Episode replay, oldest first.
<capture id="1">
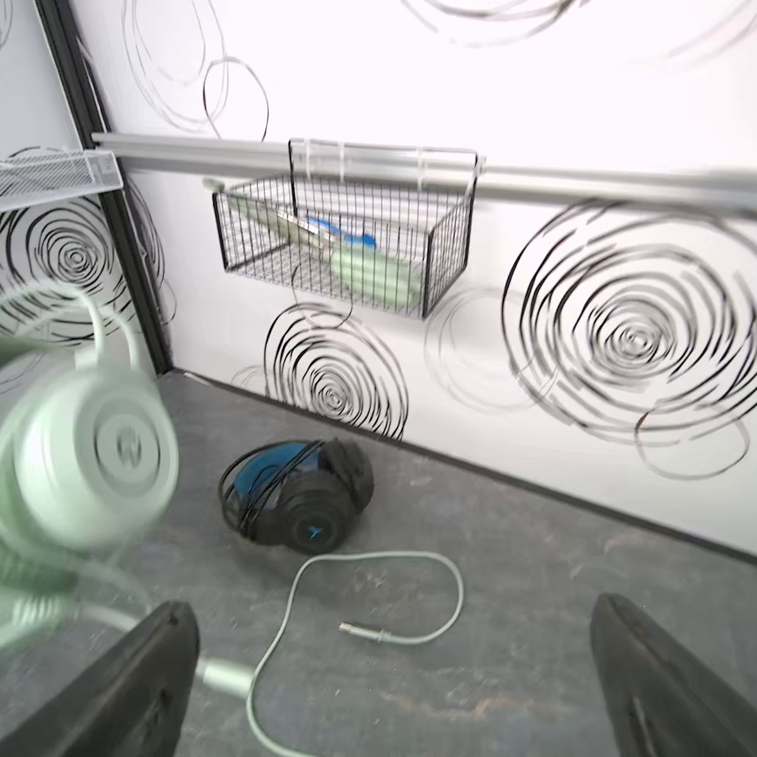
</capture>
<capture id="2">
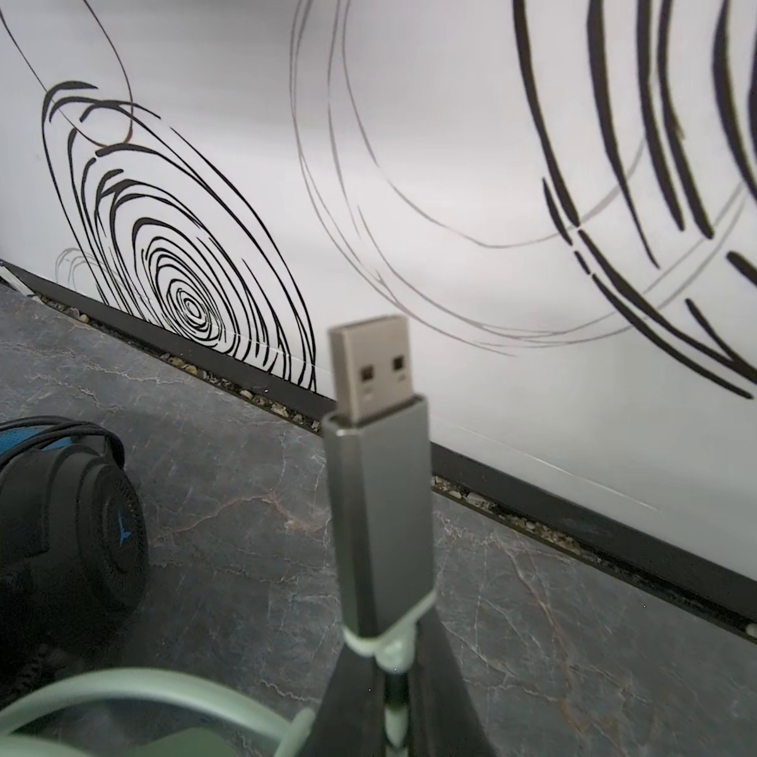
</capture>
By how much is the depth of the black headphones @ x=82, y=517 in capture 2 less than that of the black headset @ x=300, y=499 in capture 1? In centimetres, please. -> 31.2
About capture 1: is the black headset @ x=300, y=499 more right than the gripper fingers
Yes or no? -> no
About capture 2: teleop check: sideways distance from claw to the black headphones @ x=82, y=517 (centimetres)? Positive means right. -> -14.3
